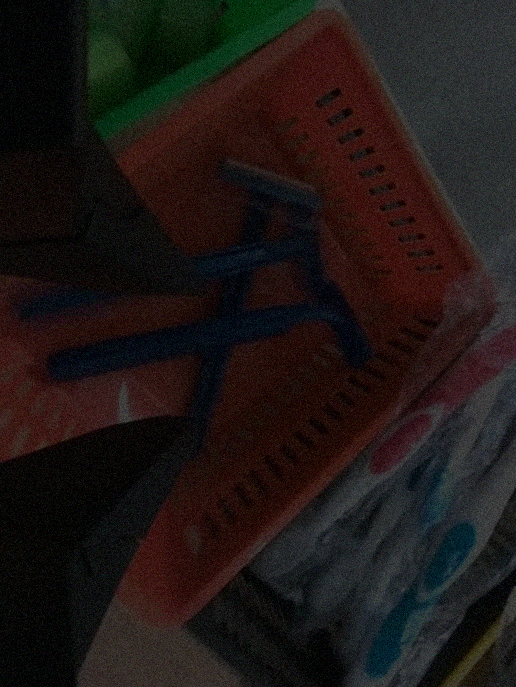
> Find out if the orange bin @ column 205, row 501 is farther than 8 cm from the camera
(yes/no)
Yes.
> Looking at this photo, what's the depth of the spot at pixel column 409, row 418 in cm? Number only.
15.2
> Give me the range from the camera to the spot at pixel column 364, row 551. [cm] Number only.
18.3
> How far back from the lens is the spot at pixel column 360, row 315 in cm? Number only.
19.7
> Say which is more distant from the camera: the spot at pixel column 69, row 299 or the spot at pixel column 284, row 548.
spot at pixel column 284, row 548
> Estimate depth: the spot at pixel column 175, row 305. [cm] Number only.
17.6
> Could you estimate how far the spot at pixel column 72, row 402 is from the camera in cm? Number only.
17.0
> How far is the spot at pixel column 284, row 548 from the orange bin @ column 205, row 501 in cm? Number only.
4.2
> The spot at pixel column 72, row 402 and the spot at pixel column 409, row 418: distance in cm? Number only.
11.8
